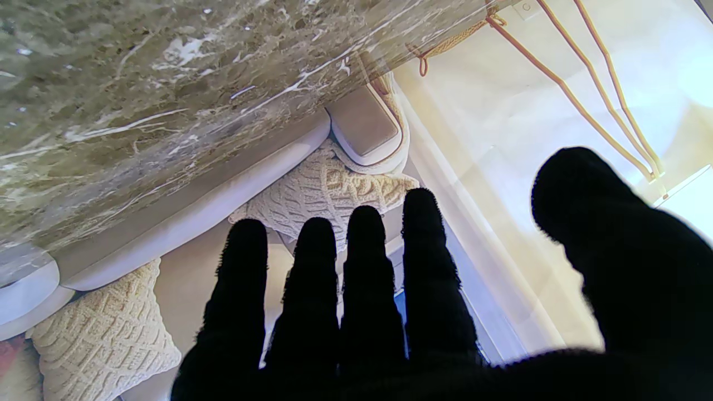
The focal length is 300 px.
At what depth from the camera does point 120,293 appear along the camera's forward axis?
48.3 cm

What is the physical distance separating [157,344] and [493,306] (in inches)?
20.38

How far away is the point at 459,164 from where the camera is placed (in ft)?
1.633

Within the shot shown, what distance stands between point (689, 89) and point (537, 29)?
0.291 metres

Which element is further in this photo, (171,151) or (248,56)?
(171,151)

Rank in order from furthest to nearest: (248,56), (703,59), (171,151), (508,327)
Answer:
(703,59)
(508,327)
(171,151)
(248,56)

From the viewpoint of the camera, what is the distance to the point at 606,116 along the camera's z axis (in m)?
0.517

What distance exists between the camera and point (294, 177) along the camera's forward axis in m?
0.509

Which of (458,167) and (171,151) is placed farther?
(458,167)

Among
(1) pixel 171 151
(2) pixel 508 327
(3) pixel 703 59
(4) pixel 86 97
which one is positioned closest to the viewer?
(4) pixel 86 97

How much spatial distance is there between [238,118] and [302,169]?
174 mm

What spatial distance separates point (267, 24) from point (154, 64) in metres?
0.078

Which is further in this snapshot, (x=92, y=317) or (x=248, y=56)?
(x=92, y=317)

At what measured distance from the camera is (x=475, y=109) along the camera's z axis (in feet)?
1.679

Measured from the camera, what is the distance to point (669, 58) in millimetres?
527

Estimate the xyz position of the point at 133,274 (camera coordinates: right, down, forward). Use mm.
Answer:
(-365, 127, 491)

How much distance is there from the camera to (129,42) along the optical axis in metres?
0.163

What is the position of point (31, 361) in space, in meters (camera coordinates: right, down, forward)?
(-0.499, 0.251, 0.453)

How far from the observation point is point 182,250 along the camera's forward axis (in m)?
0.499

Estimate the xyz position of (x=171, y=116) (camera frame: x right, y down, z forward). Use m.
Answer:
(-0.162, -0.070, 0.263)

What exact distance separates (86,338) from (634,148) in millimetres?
939

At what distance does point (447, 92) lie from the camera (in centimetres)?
51.7

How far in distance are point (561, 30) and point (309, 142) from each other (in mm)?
481
